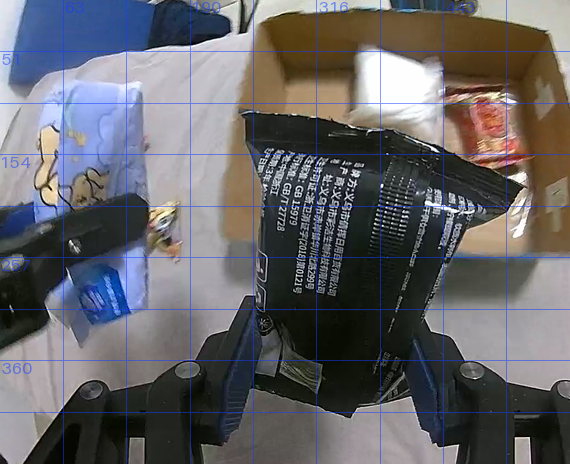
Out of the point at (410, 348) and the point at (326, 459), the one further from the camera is the point at (326, 459).
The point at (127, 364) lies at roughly 42.4 centimetres from the camera.
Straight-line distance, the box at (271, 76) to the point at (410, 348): 36.5 centimetres.
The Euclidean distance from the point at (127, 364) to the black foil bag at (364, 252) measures 46.0 centimetres.
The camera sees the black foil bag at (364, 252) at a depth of 8.4 centimetres.
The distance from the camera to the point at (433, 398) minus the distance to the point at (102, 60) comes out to -48.9 centimetres.
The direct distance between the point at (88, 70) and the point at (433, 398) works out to 76.7 centimetres.
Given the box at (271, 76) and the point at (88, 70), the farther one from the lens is the point at (88, 70).
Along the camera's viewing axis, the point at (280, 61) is 39.5 centimetres out.
